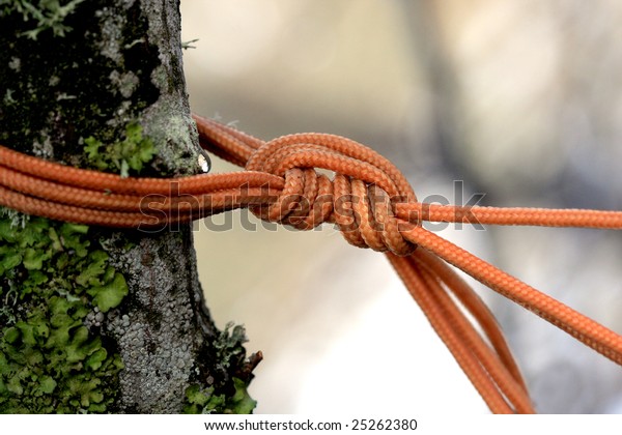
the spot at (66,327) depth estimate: 8.5 in
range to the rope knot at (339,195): 9.3 in
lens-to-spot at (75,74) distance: 8.0 in
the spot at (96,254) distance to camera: 8.5 in
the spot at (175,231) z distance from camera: 8.7 in
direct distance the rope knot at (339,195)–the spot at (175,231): 1.6 in
